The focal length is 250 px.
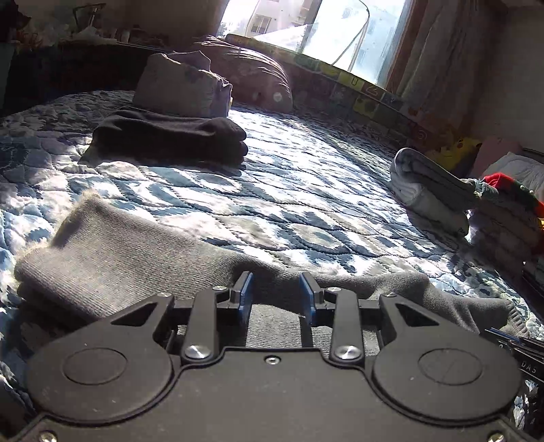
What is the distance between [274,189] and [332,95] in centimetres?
163.1

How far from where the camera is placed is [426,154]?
68.08 inches

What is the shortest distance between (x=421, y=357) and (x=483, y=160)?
1726mm

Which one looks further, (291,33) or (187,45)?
(291,33)

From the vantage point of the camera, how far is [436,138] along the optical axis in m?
1.649

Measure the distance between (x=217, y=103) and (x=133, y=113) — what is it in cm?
30.9

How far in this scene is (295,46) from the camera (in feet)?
4.943

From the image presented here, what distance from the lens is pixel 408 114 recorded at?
1.602 meters

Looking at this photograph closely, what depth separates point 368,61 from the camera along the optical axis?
1539 mm

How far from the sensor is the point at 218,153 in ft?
1.146

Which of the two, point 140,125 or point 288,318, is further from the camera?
point 140,125

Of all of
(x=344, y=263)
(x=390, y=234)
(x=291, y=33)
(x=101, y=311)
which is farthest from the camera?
(x=291, y=33)

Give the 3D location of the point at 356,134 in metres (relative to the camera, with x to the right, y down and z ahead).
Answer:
(0.574, -0.589, 1.626)

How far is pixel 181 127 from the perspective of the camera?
0.347 m

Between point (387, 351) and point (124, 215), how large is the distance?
0.170m

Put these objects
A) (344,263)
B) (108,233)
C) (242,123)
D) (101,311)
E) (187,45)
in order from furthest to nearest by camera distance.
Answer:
(187,45), (242,123), (344,263), (108,233), (101,311)

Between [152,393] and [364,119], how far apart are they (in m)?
1.980

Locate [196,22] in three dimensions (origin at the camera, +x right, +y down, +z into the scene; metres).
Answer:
(-0.582, -1.484, 1.425)

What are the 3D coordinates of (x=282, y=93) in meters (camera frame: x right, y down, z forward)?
(0.047, -0.654, 1.209)

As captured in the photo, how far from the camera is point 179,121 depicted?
0.379 m

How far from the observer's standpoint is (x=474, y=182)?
468mm

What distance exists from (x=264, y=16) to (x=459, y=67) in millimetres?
1550

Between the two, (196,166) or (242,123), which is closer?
(196,166)
